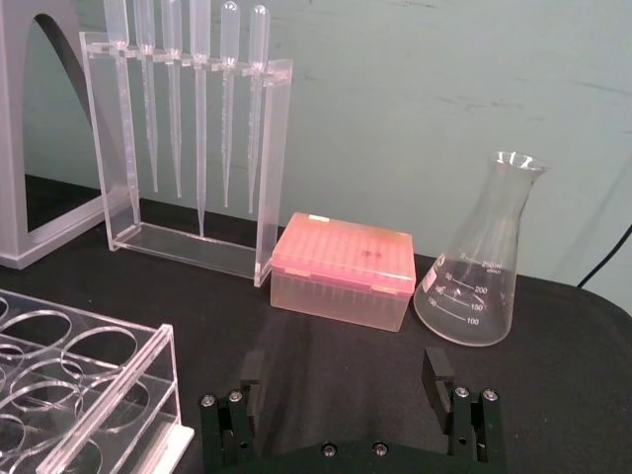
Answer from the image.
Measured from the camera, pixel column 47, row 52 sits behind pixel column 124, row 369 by 56.5cm.
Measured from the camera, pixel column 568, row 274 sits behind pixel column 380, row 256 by 44.2cm.
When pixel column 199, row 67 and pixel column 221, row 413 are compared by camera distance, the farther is pixel column 199, row 67.
